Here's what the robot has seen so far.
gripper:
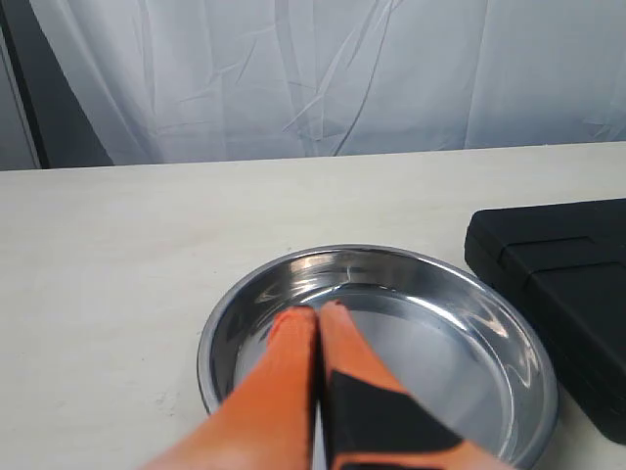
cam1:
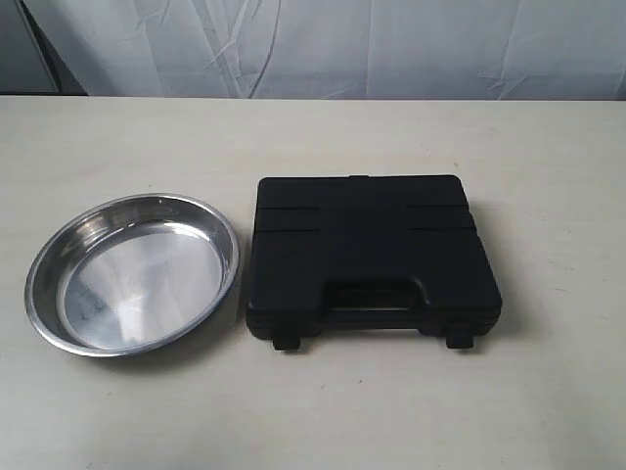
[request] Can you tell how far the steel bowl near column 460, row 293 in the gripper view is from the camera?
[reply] 40.1 centimeters
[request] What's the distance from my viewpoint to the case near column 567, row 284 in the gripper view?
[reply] 37.9 centimeters
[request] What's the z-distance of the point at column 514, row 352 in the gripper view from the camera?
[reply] 35.1 centimeters
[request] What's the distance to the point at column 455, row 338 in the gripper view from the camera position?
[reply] 39.1 centimeters
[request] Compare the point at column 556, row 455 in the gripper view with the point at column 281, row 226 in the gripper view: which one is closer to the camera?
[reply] The point at column 556, row 455 in the gripper view
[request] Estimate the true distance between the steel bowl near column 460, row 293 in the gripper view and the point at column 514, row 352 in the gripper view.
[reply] 6.5 centimeters
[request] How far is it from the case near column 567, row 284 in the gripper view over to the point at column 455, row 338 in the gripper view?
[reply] 9.6 centimeters
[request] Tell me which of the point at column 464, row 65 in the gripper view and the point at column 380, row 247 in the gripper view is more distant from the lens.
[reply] The point at column 464, row 65 in the gripper view
